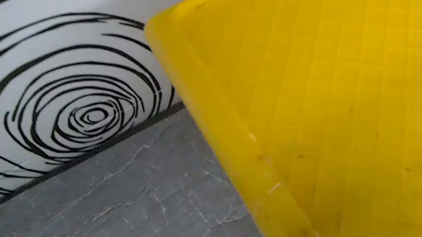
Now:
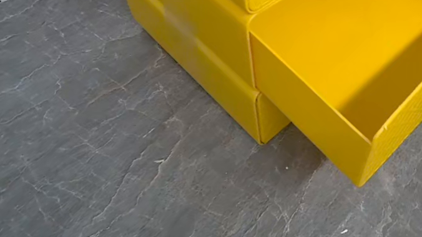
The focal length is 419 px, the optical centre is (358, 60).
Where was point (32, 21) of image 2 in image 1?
[132, 185]
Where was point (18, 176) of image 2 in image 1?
out of view
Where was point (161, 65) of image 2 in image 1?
out of view
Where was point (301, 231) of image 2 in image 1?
out of view
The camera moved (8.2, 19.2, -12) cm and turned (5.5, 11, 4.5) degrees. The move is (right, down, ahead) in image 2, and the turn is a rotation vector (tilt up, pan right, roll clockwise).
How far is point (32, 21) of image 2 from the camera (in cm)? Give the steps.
In image 1: (132, 185)
Lens distortion: small, but non-square pixels can throw off triangulation
Depth ≈ 43.2 cm
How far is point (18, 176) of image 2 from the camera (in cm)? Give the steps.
In image 1: out of view, so can't triangulate
Depth ≈ 33.4 cm
